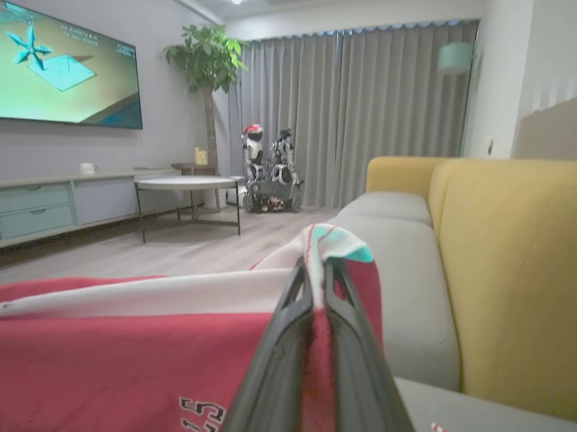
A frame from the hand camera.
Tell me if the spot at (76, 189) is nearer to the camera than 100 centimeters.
No
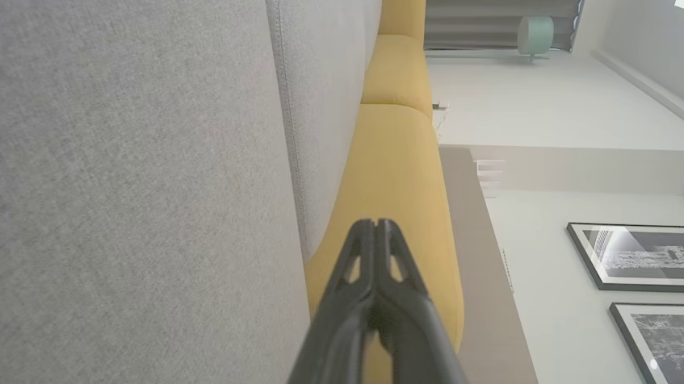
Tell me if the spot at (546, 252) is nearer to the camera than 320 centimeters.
Yes
